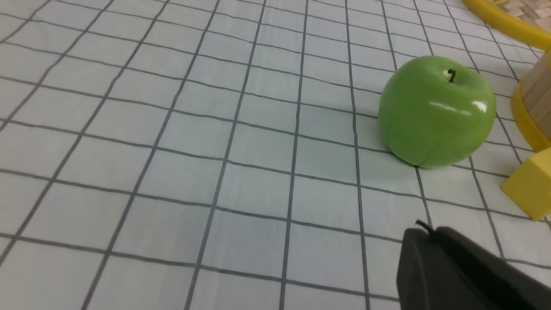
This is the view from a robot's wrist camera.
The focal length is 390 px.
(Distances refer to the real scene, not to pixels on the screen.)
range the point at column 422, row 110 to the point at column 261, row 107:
12.2 cm
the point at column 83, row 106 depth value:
27.6 cm
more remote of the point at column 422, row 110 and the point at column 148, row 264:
the point at column 422, row 110
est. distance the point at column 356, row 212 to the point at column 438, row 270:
16.9 cm
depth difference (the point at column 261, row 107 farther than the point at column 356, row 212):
5.3 cm
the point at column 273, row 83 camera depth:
33.8 cm
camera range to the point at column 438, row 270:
9.2 cm
